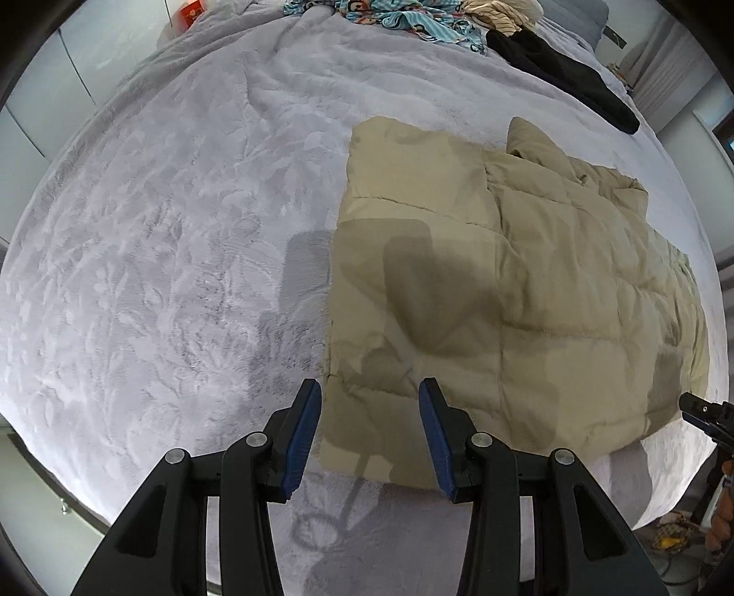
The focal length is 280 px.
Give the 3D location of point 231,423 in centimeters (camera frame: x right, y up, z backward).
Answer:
(-8.8, -7.0, -15.8)

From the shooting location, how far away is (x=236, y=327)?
18.1 centimetres

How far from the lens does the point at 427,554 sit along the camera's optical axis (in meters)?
0.15

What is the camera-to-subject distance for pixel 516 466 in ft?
0.20

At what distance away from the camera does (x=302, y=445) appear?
83 mm

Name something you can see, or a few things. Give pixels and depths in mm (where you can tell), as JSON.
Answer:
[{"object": "red box", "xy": [190, 9]}, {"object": "black garment", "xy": [564, 77]}, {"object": "grey bedcover", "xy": [160, 252], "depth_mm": 191}, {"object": "blue patterned garment", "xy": [404, 18]}, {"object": "beige quilted jacket", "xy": [504, 284]}]

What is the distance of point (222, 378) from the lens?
0.17 m

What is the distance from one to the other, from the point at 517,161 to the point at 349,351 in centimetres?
20.5

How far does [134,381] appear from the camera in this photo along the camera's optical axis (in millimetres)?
155

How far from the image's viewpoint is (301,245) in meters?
0.21

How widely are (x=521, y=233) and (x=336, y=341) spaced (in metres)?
0.14

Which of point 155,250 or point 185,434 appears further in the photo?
point 155,250

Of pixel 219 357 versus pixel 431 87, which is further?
pixel 431 87

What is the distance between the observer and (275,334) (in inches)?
7.21

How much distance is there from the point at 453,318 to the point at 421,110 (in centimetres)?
28.3

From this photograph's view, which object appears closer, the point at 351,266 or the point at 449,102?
the point at 351,266

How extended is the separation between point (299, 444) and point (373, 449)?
0.08 metres

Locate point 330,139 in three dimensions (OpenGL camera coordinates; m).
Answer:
(-0.039, 0.179, -0.250)
